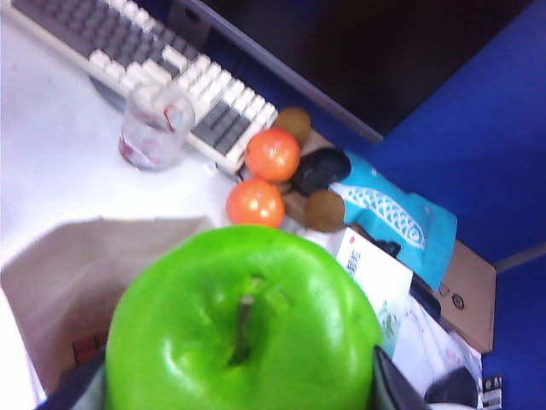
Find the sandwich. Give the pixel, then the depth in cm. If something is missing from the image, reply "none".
none
which is deeper point (134, 196) or the green apple at (243, 320)
If something is missing from the image, reply "none".
point (134, 196)
Check which of point (332, 179) and point (307, 29) is farther from the camera.
point (332, 179)
